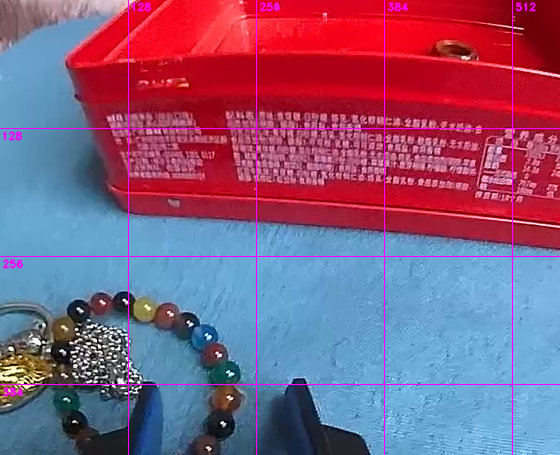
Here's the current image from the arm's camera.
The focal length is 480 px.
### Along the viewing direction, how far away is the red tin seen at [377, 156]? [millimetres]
145 mm.

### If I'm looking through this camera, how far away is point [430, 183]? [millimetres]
148 mm.

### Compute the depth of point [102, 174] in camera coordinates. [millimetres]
208 mm.

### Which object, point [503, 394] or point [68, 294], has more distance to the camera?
Point [68, 294].

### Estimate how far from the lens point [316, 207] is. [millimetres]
165 mm.

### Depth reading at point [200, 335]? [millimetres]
138 mm.

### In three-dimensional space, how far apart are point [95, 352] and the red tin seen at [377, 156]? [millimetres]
105 mm.

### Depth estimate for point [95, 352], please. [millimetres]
130 mm.

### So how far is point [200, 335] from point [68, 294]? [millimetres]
56 mm.

